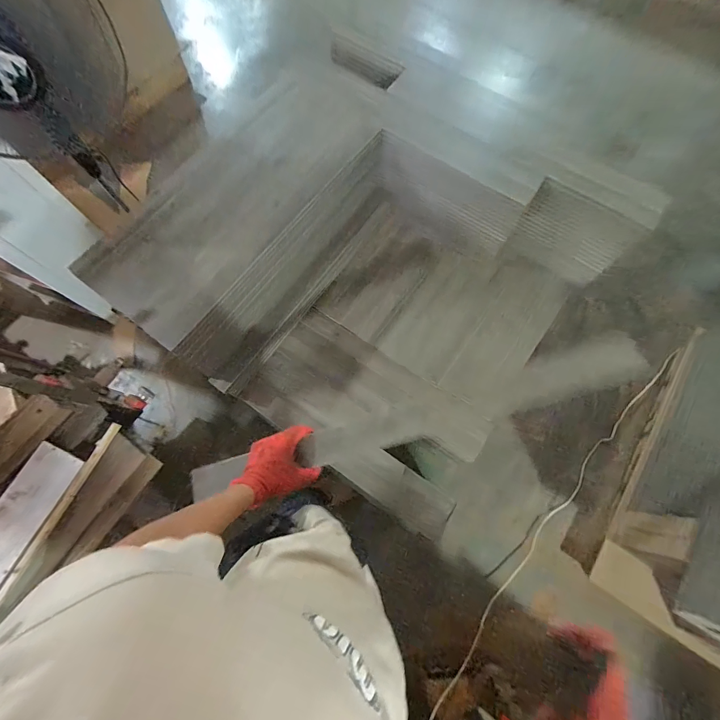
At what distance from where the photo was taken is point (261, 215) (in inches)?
40.20

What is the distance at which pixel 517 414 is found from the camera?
1485 mm

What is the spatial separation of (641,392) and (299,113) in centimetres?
166.6

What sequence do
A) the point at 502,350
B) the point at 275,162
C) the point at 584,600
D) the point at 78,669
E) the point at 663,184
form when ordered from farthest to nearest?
the point at 663,184, the point at 584,600, the point at 502,350, the point at 275,162, the point at 78,669

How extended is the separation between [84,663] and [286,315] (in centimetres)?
103.0

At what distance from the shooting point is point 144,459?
111.6cm

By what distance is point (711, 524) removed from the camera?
1.006m

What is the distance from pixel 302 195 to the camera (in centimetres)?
102.7

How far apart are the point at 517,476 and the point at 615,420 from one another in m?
0.474

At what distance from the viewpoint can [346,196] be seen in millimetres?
1113

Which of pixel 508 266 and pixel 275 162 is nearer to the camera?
pixel 275 162

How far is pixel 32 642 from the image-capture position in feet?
0.482

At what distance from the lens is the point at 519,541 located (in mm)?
1437

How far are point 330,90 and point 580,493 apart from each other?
172.4cm

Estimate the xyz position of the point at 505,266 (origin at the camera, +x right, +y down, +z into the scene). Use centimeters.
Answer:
(49.1, -31.7, 119.6)

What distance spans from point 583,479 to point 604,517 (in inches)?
5.92

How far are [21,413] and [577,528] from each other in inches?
76.22

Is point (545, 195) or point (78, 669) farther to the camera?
point (545, 195)

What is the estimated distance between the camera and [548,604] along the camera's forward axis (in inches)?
54.93

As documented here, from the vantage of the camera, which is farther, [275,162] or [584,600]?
[584,600]

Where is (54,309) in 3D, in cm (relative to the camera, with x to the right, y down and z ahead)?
(-152.9, -25.4, 177.4)

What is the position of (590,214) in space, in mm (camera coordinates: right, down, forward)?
(687, -433, 1056)

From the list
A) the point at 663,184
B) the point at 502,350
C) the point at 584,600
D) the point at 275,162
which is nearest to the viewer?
the point at 275,162
